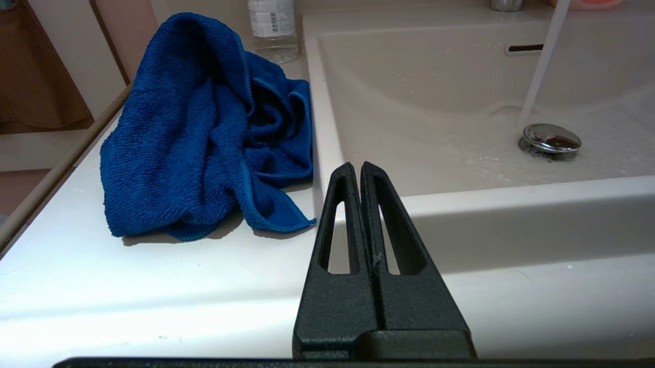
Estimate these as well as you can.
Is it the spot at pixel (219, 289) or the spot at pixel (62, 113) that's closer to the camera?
the spot at pixel (219, 289)
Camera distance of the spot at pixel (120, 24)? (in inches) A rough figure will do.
20 inches
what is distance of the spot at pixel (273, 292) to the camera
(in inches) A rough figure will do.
8 inches
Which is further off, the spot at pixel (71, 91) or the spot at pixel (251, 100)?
the spot at pixel (71, 91)
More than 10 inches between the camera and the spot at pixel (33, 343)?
no
